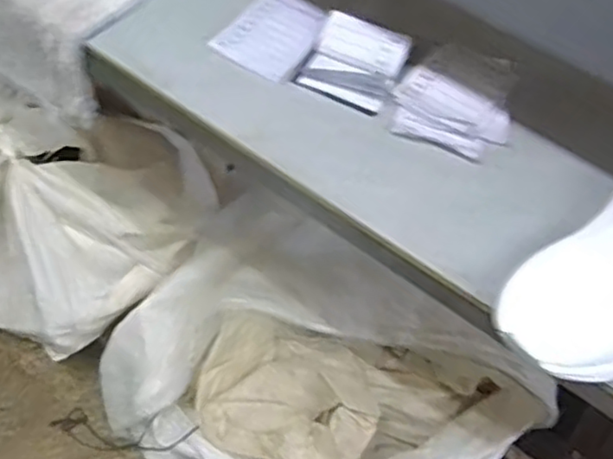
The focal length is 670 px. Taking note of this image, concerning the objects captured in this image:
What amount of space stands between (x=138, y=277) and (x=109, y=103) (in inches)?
13.88

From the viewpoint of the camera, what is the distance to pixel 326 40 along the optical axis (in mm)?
694

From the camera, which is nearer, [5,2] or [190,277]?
[5,2]

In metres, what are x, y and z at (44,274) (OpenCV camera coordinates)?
(-0.495, 0.085, 1.241)

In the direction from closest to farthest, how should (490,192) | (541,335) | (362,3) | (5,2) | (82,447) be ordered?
(541,335), (490,192), (5,2), (362,3), (82,447)

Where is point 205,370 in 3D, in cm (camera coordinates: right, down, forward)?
(-17.5, 24.2, 115.1)

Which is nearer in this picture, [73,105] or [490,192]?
[490,192]

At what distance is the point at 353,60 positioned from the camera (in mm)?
691

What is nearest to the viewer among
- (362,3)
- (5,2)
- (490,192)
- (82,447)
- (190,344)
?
(490,192)

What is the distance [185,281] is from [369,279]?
1.129 feet

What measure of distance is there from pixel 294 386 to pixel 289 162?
27.81 inches

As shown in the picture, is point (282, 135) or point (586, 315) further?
point (282, 135)

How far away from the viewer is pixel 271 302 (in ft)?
4.11

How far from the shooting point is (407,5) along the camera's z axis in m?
0.79

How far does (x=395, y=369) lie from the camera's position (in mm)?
1342

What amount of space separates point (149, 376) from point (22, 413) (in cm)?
34.2

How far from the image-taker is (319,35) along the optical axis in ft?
2.29

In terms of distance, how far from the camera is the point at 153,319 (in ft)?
4.13

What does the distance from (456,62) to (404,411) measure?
82.4 centimetres

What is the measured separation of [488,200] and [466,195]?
2.0 cm

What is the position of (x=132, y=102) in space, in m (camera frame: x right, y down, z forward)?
(-0.348, -0.254, 1.322)

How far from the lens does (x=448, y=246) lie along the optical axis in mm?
584

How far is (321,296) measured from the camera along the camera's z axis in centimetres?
126.5
